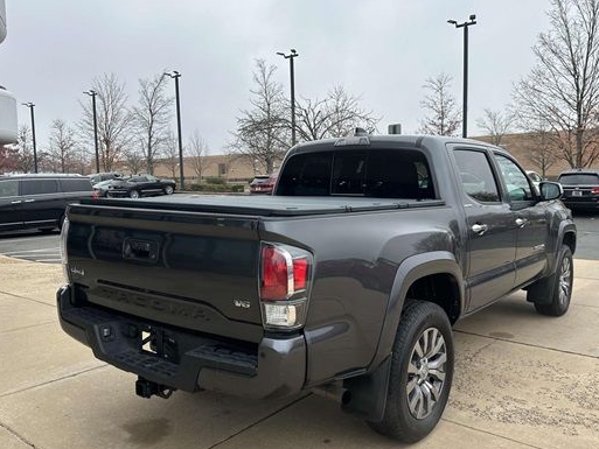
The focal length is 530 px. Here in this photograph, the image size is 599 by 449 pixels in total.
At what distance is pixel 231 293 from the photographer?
2487mm

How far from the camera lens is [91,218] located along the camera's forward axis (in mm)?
3198

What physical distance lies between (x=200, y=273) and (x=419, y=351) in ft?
4.72

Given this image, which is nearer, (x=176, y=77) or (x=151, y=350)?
(x=151, y=350)

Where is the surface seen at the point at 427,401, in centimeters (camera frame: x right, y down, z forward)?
(80, 110, 323)

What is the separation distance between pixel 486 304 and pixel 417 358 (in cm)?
137

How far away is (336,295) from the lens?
8.36 feet

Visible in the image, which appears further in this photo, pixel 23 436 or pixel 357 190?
pixel 357 190

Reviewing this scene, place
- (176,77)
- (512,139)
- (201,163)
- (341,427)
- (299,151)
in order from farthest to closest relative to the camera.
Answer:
(201,163) → (512,139) → (176,77) → (299,151) → (341,427)

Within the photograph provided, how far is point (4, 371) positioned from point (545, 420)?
4.19 m

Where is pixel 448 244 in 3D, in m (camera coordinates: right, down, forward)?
(0.99, 0.13, 3.47)

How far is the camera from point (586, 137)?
81.2ft

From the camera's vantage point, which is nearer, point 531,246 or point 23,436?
point 23,436

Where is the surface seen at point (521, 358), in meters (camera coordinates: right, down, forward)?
(1.94, 1.17, 4.52)

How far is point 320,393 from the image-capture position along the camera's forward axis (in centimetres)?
384

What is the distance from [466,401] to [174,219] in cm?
243

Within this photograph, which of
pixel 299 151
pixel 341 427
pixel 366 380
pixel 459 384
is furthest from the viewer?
pixel 299 151

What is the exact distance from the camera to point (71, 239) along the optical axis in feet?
11.1

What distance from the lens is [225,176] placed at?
249 feet

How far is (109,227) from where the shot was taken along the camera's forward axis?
10.2ft

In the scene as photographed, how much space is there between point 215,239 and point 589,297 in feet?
19.6

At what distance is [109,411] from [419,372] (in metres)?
2.14

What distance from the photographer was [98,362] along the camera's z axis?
4652 millimetres
